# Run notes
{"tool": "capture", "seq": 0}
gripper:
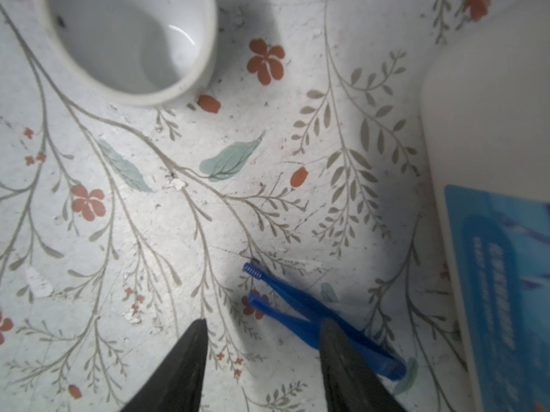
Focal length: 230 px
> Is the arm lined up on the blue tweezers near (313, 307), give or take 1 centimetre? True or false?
False
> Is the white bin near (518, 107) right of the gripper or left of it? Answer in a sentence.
Horizontally, the white bin near (518, 107) is offset from the gripper to the right.
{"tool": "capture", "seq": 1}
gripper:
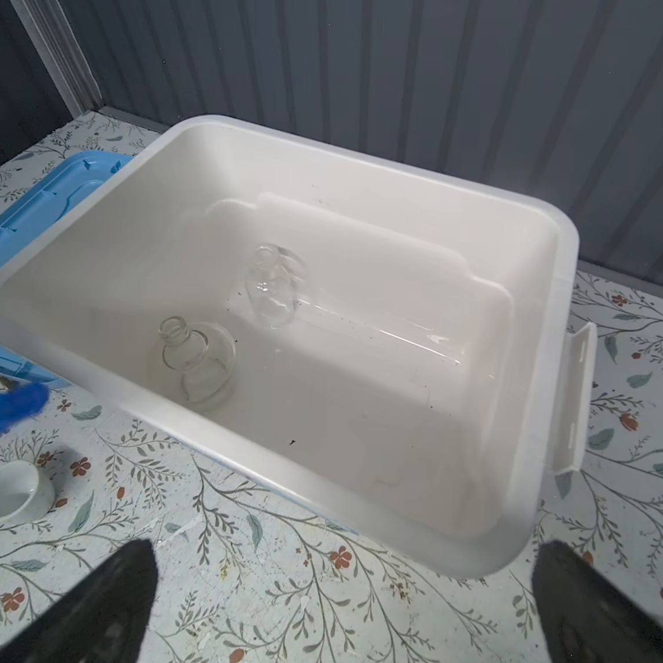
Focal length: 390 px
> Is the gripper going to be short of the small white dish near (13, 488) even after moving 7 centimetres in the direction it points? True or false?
True
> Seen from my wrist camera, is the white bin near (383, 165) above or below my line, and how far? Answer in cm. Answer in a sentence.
In the end effector frame, the vertical misalignment between the approach axis and the white bin near (383, 165) is 6.4 centimetres up.
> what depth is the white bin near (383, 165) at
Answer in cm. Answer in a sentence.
The depth of the white bin near (383, 165) is 29.7 centimetres.
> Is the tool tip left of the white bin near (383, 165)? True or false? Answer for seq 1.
True
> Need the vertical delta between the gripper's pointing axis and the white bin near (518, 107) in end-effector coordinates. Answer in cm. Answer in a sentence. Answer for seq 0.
In the gripper frame, the vertical correction needed to align with the white bin near (518, 107) is 8.1 centimetres up.
